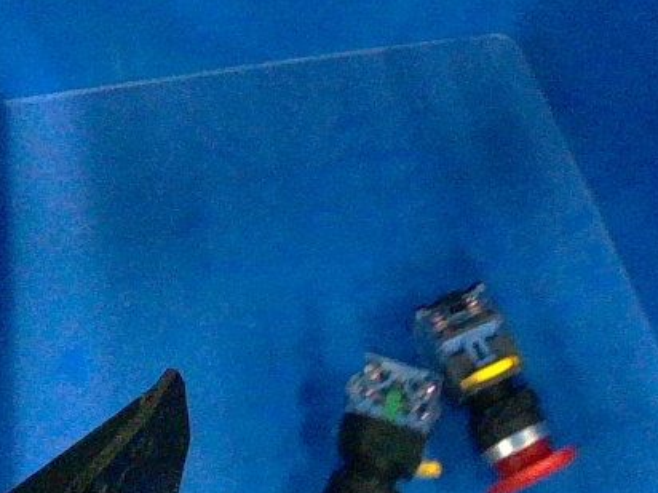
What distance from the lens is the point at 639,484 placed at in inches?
10.25

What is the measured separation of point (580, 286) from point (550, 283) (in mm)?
16

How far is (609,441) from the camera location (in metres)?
0.270

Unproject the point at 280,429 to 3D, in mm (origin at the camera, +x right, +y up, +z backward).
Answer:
(-20, -79, -274)

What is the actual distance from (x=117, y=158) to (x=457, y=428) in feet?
0.714

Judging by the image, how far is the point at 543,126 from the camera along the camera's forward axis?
350 mm

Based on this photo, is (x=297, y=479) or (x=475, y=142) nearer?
(x=297, y=479)

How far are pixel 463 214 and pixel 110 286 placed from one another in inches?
6.91

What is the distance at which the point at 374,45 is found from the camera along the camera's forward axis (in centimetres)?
36.8

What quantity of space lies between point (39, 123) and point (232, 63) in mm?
106

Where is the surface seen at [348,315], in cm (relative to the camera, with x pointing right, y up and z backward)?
(1.0, -3.2, -29.9)

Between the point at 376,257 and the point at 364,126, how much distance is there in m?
0.079

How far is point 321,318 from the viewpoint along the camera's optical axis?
0.979ft

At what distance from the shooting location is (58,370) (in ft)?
0.950

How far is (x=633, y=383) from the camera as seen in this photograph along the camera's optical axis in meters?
0.282

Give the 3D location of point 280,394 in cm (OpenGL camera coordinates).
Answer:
(-2.1, -6.5, -28.1)

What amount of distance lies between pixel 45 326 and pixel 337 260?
136 millimetres

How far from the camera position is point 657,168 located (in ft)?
0.889

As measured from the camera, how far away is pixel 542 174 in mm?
336
